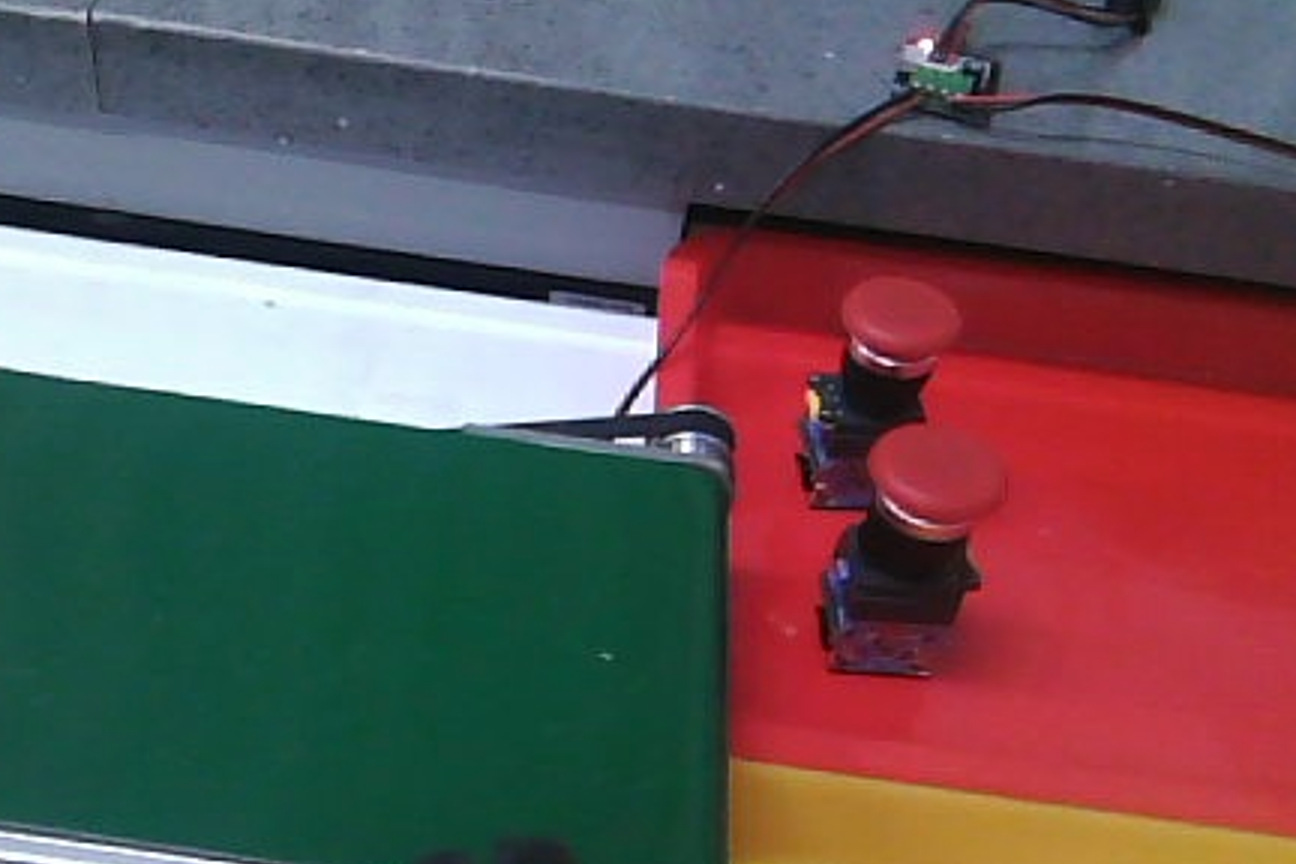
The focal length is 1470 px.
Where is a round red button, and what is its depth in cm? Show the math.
Location: (937, 475)
Edges: (881, 498), (997, 459)
Span in the image = √((997 - 881)² + (498 - 459)²) = 122 px
Real span ≈ 3.6 cm
Distance = focal length · real span / span in the image = 1470 · 3.6 / 122 = 43.4 cm
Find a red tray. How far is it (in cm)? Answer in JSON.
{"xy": [1201, 640], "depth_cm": 48.0}
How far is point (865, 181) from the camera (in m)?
0.52
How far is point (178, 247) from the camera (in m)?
0.60
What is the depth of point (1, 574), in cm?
37.1
